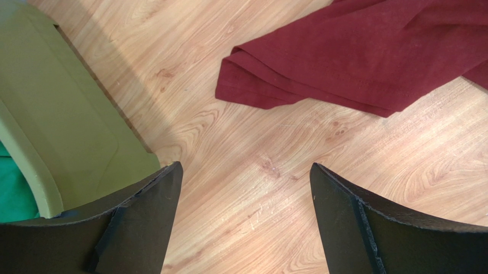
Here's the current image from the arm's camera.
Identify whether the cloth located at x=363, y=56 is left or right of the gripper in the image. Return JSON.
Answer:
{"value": "right"}
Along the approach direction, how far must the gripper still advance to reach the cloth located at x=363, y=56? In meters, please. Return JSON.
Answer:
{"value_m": 0.148}
